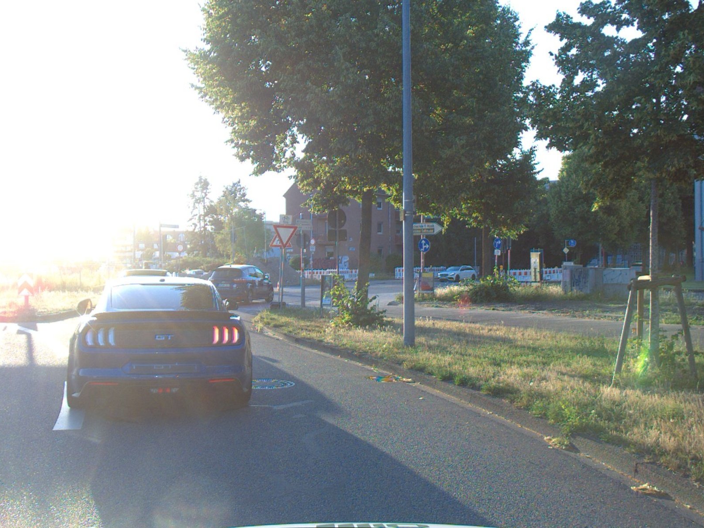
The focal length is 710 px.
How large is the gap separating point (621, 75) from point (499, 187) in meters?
18.1

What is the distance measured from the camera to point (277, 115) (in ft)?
52.6

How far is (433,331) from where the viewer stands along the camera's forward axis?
1575 centimetres

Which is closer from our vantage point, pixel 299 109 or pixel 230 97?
pixel 299 109

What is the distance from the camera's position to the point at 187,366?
6.79 m

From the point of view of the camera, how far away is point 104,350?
6.62m

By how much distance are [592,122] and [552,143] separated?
65 centimetres

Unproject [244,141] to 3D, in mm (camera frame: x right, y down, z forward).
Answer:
(-2462, -2689, 16242)

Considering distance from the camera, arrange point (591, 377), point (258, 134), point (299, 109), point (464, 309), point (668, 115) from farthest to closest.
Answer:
point (464, 309) > point (258, 134) > point (299, 109) > point (591, 377) > point (668, 115)

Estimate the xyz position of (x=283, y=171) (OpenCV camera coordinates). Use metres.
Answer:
(-1.94, -2.49, 20.06)

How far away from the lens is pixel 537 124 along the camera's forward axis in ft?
30.3

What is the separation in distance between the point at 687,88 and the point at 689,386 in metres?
3.21

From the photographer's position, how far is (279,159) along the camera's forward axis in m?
19.3

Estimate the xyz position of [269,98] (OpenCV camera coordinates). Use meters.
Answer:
(-1.87, -3.55, 15.92)

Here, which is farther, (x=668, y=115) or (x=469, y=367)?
(x=469, y=367)

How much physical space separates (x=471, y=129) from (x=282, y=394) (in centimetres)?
899

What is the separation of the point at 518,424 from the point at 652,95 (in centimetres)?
421

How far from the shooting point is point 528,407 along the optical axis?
7313mm

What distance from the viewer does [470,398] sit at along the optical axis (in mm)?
8308

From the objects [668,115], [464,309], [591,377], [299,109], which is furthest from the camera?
[464,309]

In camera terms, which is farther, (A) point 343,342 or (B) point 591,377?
(A) point 343,342

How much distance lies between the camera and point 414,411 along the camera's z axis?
7567 mm

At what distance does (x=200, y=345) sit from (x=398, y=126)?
8439mm
